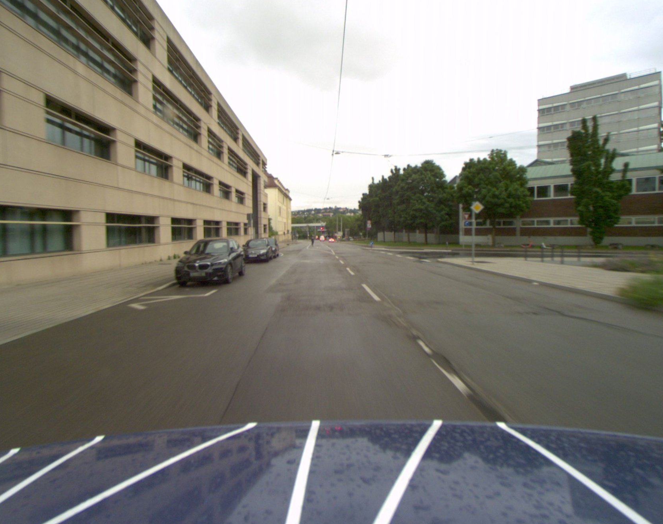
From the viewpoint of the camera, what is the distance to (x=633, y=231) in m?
38.4

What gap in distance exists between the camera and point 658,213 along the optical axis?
3702 cm

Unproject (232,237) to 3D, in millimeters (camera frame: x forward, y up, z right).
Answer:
(41442, 2865, -11684)

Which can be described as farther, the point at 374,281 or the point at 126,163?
the point at 126,163

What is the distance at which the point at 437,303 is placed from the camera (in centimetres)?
836

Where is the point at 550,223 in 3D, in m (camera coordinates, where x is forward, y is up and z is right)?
(43.24, 4.55, 25.50)

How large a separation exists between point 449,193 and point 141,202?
42.0 meters

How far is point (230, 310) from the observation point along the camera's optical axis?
823cm

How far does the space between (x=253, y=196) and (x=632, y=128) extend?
6367 cm

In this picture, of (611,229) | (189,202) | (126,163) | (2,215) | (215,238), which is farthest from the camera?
(611,229)

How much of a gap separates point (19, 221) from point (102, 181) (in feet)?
14.7

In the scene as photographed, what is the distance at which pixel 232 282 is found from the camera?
12.8 meters

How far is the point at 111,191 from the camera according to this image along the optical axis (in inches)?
655

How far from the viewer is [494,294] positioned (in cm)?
974

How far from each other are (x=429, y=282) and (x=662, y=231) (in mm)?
38720

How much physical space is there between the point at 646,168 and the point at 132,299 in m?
47.2

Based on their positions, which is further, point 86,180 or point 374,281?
point 86,180

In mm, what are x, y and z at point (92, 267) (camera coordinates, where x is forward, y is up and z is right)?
(15477, -216, -10577)

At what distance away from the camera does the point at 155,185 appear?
2146 centimetres

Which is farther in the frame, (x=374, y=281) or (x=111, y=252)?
(x=111, y=252)

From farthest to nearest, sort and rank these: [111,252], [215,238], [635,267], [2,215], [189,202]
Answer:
1. [215,238]
2. [189,202]
3. [111,252]
4. [635,267]
5. [2,215]

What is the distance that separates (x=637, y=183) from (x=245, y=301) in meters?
44.6

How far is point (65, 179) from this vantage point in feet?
44.6
